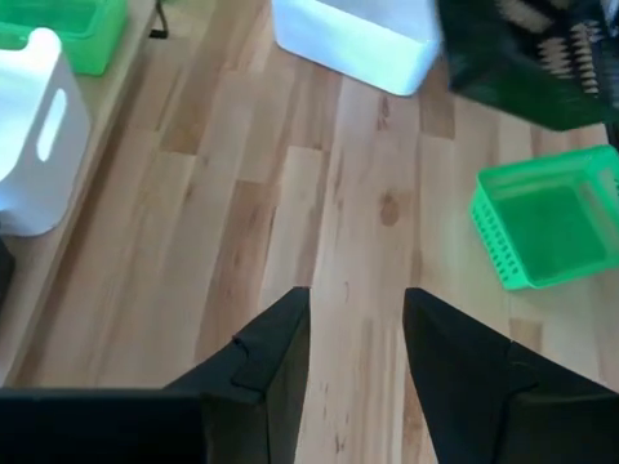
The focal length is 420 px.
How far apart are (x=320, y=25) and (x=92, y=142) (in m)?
0.252

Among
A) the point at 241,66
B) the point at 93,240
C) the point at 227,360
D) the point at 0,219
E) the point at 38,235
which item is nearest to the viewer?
the point at 227,360

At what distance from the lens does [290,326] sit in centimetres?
8.0

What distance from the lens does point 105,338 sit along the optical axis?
0.345 metres

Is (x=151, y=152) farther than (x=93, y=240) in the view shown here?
Yes

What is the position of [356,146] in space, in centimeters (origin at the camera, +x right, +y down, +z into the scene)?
(5.0, -9.1, 44.2)

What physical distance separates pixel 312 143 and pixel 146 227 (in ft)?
0.603

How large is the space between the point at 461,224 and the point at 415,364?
1.134ft

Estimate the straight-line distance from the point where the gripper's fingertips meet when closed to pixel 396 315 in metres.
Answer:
0.275

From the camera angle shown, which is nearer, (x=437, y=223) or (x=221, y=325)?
(x=221, y=325)

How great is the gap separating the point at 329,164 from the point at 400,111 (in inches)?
4.37

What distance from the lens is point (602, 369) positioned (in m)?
0.363

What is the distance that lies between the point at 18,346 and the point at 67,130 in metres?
0.162

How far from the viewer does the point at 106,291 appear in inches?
14.21

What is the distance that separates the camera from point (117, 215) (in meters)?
0.390

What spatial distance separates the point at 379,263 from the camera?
38.9cm

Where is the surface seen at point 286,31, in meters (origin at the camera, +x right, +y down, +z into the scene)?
(-0.025, -0.222, 0.464)

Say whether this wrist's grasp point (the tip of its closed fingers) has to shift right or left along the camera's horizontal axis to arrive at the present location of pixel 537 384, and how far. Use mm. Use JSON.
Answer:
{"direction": "right", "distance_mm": 18}

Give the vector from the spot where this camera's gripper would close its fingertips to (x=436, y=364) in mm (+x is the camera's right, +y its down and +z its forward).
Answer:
(11, 6, -27)

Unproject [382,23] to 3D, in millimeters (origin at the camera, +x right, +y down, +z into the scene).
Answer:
(91, -259, 516)

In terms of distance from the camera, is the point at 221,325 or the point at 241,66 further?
the point at 241,66

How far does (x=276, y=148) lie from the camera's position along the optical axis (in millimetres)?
434

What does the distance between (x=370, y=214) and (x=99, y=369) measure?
0.270m

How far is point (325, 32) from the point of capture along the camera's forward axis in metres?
0.440

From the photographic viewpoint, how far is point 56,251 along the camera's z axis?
32.9cm

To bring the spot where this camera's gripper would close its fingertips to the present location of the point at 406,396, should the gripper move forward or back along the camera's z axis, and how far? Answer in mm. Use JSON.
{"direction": "forward", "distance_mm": 234}

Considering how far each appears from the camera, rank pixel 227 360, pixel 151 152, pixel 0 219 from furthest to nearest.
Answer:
pixel 151 152 > pixel 0 219 > pixel 227 360
